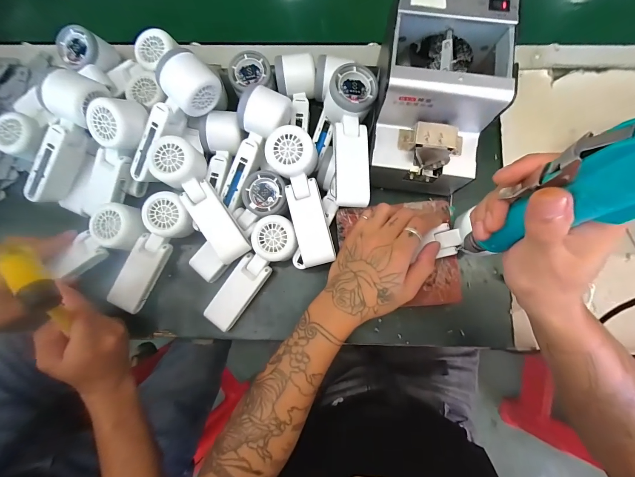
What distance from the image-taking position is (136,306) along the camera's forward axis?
0.385m

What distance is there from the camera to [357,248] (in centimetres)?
32.6

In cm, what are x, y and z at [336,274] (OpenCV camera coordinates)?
(2.2, 4.3, 34.5)

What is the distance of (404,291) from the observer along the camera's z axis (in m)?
0.313

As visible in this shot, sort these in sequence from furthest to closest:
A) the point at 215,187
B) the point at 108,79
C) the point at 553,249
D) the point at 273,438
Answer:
the point at 108,79, the point at 215,187, the point at 273,438, the point at 553,249

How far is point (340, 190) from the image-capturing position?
0.340 meters

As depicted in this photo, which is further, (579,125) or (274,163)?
(579,125)

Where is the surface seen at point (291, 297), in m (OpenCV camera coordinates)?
(-0.036, 0.082, 0.408)

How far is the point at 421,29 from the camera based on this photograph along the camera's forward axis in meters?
0.319

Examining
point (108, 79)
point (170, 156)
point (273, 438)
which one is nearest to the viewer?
point (273, 438)

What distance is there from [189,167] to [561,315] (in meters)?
0.402

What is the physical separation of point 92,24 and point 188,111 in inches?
24.33

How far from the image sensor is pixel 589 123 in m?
0.444

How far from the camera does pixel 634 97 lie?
430 millimetres

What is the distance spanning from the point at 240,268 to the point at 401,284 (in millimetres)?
202

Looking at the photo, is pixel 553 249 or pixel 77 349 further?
pixel 77 349

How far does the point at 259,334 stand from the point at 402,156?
0.292 meters

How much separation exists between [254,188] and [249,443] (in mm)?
288

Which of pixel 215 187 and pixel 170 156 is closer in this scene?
pixel 170 156

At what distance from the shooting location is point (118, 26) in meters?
0.736

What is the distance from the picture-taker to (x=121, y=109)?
0.347m

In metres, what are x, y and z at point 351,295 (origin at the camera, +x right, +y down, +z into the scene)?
(0.037, 0.061, 0.316)

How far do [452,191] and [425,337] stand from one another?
202 mm
